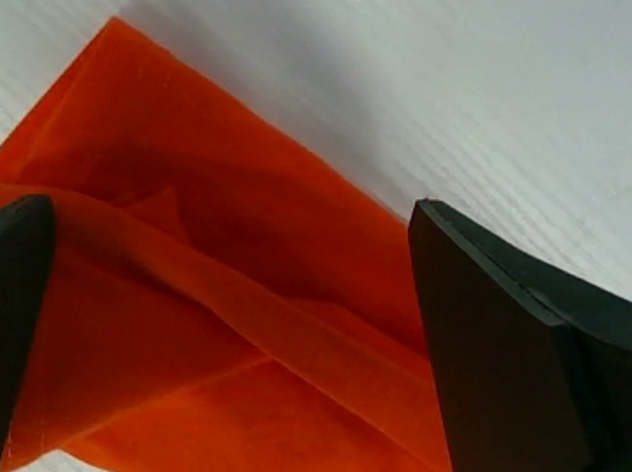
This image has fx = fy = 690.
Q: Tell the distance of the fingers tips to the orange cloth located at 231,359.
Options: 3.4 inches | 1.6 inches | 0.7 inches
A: 1.6 inches
